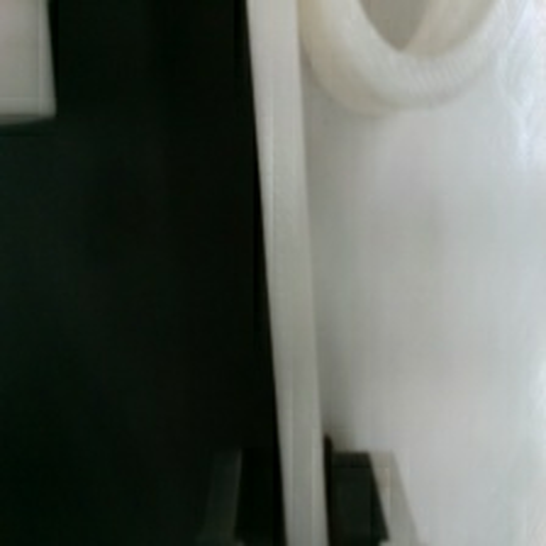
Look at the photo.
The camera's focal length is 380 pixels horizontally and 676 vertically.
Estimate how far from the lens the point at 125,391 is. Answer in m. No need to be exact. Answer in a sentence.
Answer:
The point at 125,391 sits 0.09 m from the camera.
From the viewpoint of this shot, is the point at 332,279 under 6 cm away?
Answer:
Nope.
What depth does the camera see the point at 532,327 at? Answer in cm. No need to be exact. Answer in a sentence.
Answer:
In this image, the depth of the point at 532,327 is roughly 9 cm.
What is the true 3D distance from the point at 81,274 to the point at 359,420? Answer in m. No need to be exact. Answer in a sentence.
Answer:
The Euclidean distance from the point at 81,274 to the point at 359,420 measures 0.07 m.
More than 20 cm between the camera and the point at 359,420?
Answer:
Nope.
